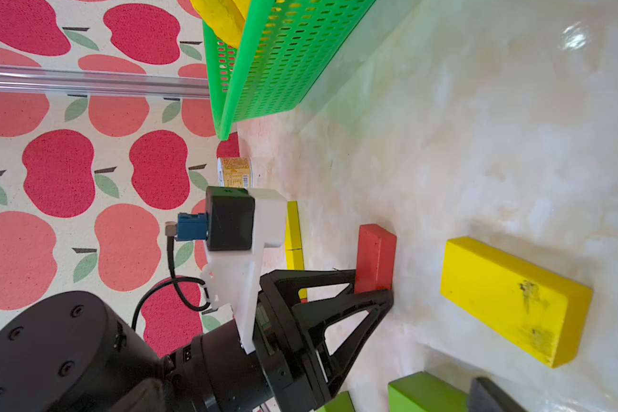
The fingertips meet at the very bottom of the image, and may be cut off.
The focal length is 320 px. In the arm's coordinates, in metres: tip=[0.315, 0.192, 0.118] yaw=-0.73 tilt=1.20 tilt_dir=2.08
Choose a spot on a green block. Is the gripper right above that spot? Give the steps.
Green block: at (428, 405)
Where the gripper would land: (530, 334)
Offset right in the picture ≈ -0.046 m
Offset up in the picture ≈ -0.061 m
Picture right, in the arm's axes = (cos(yaw), sin(yaw)) = (cos(-0.73), sin(-0.73)) = (0.745, -0.667)
Picture up, in the arm's axes = (-sin(yaw), cos(yaw)) = (0.667, 0.745)
Move = offset right × picture right + offset up × picture up = -0.046 × (0.745, -0.667) + (-0.061) × (0.667, 0.745) = (-0.075, -0.015) m
Goal = tip + move = (0.315, 0.192) + (-0.075, -0.015) = (0.240, 0.177) m
Distance to move = √((-0.075)² + (-0.015)²) = 0.076 m
Lined up (within 0.02 m)? 0.076 ≥ 0.02, so no
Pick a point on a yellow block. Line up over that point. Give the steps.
Yellow block: at (532, 304)
Where the gripper would land: (530, 334)
Offset right in the picture ≈ 0.000 m
Offset up in the picture ≈ 0.012 m
Picture right, in the arm's axes = (cos(yaw), sin(yaw)) = (cos(-0.73), sin(-0.73)) = (0.745, -0.667)
Picture up, in the arm's axes = (-sin(yaw), cos(yaw)) = (0.667, 0.745)
Move = offset right × picture right + offset up × picture up = 0.000 × (0.745, -0.667) + 0.012 × (0.667, 0.745) = (0.008, 0.009) m
Goal = tip + move = (0.315, 0.192) + (0.008, 0.009) = (0.323, 0.201) m
Distance to move = √(0.008² + 0.009²) = 0.012 m
Already lined up (within 0.02 m)? 0.012 < 0.02, so yes
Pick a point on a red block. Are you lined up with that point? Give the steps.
Red block: at (377, 243)
Where the gripper would land: (530, 334)
Offset right in the picture ≈ -0.113 m
Offset up in the picture ≈ 0.011 m
Picture right, in the arm's axes = (cos(yaw), sin(yaw)) = (cos(-0.73), sin(-0.73)) = (0.745, -0.667)
Picture up, in the arm's axes = (-sin(yaw), cos(yaw)) = (0.667, 0.745)
Move = offset right × picture right + offset up × picture up = -0.113 × (0.745, -0.667) + 0.011 × (0.667, 0.745) = (-0.077, 0.084) m
Goal = tip + move = (0.315, 0.192) + (-0.077, 0.084) = (0.238, 0.276) m
Distance to move = √((-0.077)² + 0.084²) = 0.114 m
Lined up (within 0.02 m)? 0.114 ≥ 0.02, so no
